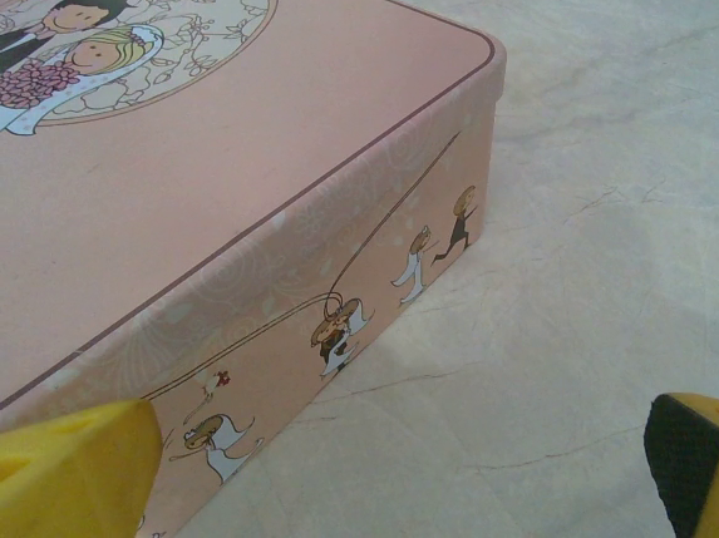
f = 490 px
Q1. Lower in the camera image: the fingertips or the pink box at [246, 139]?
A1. the fingertips

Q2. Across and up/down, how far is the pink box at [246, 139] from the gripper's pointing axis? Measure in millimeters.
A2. left by 41; up by 38

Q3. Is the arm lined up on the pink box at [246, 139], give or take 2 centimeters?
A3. nope

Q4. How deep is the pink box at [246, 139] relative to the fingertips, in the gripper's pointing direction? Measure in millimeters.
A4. 61

